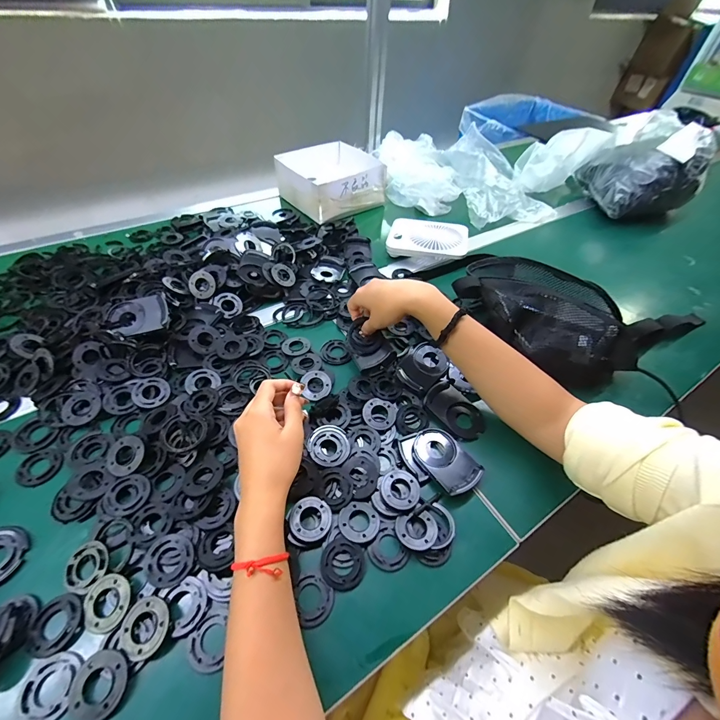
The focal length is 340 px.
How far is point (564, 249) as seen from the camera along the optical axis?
0.801 metres

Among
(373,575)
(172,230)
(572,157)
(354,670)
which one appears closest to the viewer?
(354,670)

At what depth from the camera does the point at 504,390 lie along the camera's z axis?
0.402 m

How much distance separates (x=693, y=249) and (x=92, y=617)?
1.200 meters

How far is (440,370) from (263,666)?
383 millimetres

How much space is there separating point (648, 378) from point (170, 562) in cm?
65.3

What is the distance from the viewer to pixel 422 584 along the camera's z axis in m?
0.334

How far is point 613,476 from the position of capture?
1.012 ft

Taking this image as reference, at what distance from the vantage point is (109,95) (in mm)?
1467

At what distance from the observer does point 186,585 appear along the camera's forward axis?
1.042 ft

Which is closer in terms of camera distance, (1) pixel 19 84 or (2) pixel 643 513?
(2) pixel 643 513

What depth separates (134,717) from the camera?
0.265m

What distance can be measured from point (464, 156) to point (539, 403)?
2.419 feet

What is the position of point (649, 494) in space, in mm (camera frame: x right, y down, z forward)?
(250, 116, 290)

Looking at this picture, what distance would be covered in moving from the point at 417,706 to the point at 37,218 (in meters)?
2.322

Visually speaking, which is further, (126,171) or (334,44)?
(126,171)

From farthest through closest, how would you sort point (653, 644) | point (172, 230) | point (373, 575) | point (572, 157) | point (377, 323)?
1. point (572, 157)
2. point (172, 230)
3. point (377, 323)
4. point (373, 575)
5. point (653, 644)

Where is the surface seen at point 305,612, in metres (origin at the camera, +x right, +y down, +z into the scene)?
(-0.051, 0.237, 0.315)

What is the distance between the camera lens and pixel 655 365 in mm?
528

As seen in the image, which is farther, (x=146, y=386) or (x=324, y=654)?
(x=146, y=386)

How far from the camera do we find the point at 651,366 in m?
0.525

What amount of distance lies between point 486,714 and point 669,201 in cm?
106.8

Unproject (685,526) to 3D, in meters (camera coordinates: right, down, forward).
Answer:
(0.248, 0.127, 0.256)
